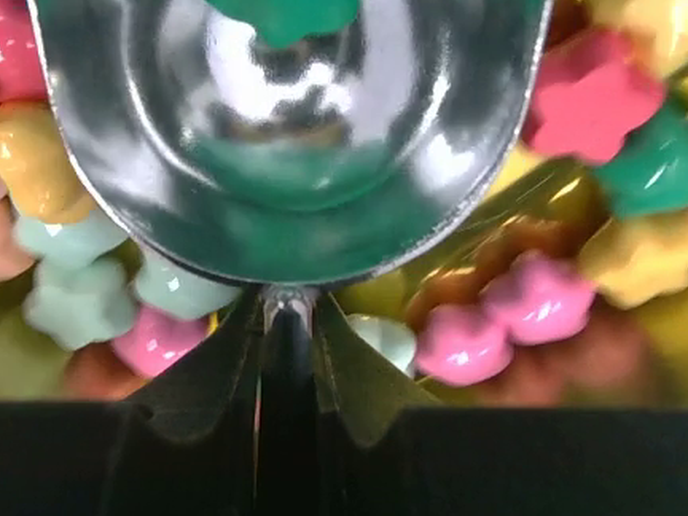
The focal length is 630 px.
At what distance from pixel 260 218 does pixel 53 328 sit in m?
0.054

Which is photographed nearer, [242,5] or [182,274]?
[242,5]

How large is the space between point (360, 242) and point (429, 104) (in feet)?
0.093

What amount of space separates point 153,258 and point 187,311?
0.043ft

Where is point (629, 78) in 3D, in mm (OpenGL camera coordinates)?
(44, 28, -99)

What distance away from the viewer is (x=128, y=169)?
106 mm

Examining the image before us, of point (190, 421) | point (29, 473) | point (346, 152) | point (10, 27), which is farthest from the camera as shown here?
point (346, 152)

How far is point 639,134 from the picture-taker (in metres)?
0.111

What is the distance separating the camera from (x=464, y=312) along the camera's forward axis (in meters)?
0.145

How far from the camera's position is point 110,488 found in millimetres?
36

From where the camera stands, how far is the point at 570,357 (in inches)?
5.60

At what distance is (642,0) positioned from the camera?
9.1 centimetres

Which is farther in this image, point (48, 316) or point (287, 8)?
point (48, 316)

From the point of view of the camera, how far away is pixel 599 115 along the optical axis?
4.05 inches

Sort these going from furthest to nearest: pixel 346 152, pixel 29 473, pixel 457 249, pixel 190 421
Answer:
pixel 457 249 > pixel 346 152 > pixel 190 421 > pixel 29 473

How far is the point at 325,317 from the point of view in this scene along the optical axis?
0.119 meters

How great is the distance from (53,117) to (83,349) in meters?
0.058

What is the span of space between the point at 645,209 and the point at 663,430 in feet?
0.312

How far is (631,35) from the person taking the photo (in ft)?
0.315

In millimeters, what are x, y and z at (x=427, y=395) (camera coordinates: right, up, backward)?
(11, -19, -87)

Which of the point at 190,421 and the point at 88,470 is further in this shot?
the point at 190,421

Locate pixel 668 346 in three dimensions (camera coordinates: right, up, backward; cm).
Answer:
(6.5, -1.8, -13.2)
